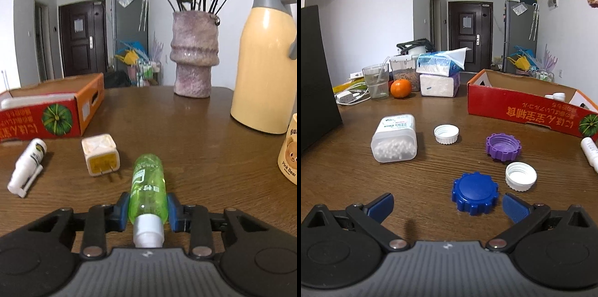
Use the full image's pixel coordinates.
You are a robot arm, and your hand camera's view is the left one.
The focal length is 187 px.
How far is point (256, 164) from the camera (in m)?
0.238
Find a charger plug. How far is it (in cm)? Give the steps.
Pixel: (100, 155)
Opposite edges: (85, 158), (117, 150)
Apparent span = √((117 − 85)² + (158 − 150)²) = 33 px
Real span ≈ 3.9 cm
Depth = focal length × real span ÷ apparent span = 187 × 3.9 ÷ 33 = 22.1 cm
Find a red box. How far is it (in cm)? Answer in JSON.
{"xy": [32, 120], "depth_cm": 27.6}
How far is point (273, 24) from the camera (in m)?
0.214
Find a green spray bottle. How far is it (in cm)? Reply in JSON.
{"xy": [149, 185], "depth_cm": 13.5}
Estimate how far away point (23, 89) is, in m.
0.448
